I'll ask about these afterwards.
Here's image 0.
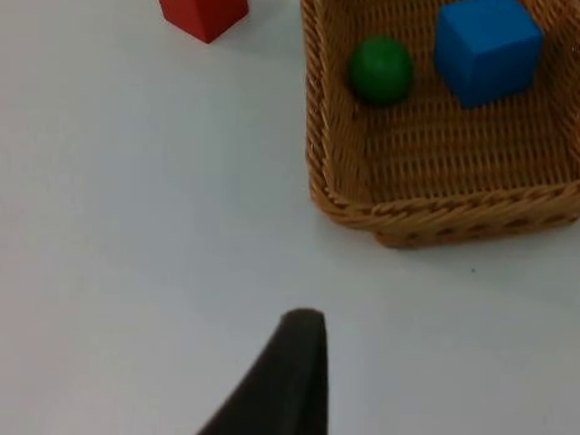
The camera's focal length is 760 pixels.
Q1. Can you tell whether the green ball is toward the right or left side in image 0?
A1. right

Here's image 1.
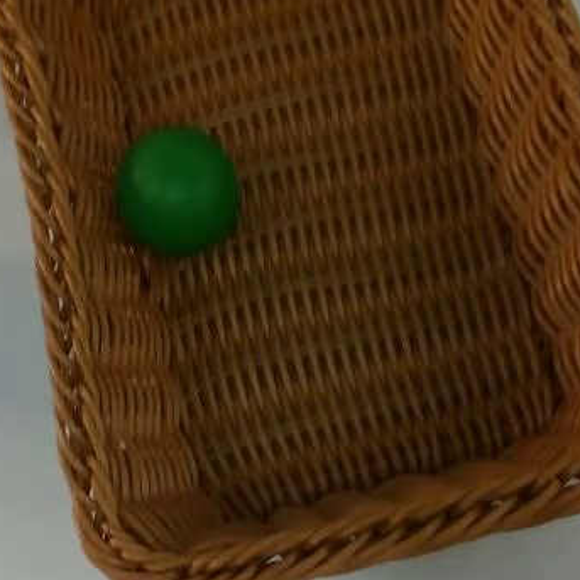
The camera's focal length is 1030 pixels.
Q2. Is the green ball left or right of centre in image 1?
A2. left

